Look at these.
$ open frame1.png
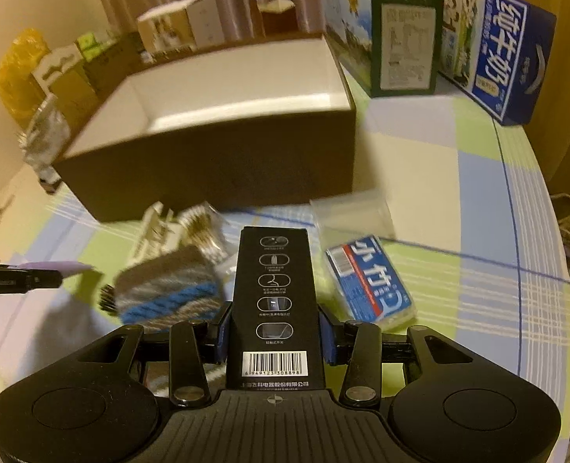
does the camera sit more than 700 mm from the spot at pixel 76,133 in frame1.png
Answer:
No
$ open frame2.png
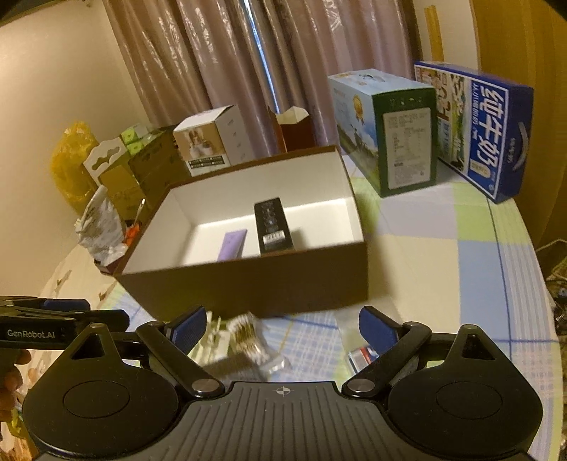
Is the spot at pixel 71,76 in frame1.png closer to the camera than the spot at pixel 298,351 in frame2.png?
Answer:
No
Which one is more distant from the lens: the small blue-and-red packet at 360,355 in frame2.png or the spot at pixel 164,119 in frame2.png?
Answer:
spot at pixel 164,119 in frame2.png
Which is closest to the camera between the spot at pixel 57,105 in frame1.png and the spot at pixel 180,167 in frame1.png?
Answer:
spot at pixel 180,167 in frame1.png
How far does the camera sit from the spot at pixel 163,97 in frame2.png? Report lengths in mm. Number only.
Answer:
1578
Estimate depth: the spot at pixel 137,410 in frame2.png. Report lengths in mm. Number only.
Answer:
43
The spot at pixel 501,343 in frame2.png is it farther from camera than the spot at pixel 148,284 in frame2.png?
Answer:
No
